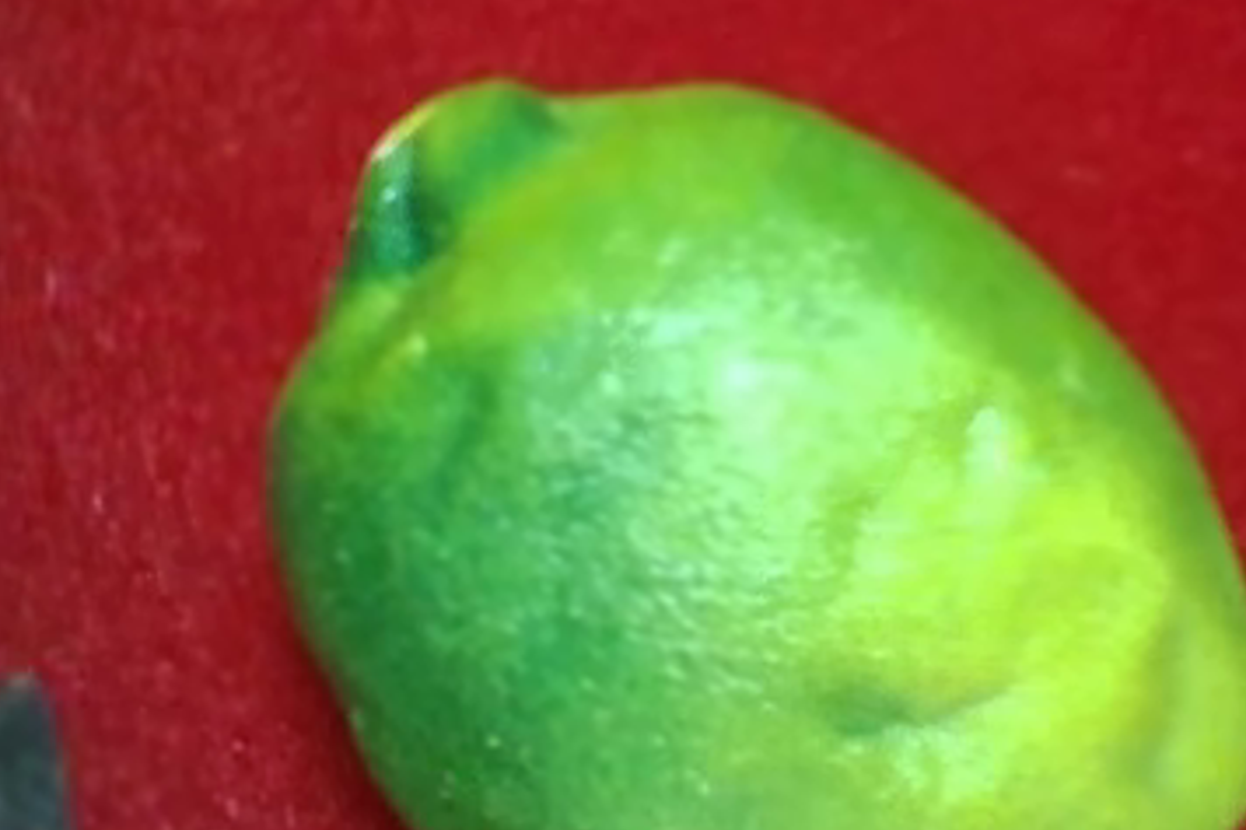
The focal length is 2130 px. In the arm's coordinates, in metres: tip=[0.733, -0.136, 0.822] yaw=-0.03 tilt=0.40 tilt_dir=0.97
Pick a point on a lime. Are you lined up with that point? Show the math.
Lime: at (768, 565)
Going straight down, the gripper lands at: (858, 676)
Gap right in the picture: about -0.005 m
Gap up in the picture: about 0.008 m
Picture right, in the arm's axes = (cos(yaw), sin(yaw)) = (cos(-0.03), sin(-0.03)) = (1.000, -0.030)
Picture up, in the arm's axes = (-sin(yaw), cos(yaw)) = (0.030, 1.000)
Move = gap right * picture right + gap up * picture up = -0.005 * (1.000, -0.030) + 0.008 * (0.030, 1.000) = (-0.005, 0.008) m
New position = tip + move = (0.733, -0.136) + (-0.005, 0.008) = (0.728, -0.128) m
Distance to move = sqrt((-0.005)^2 + 0.008^2) = 0.009 m
Lined up (within 0.02 m)? 0.009 < 0.02, so yes
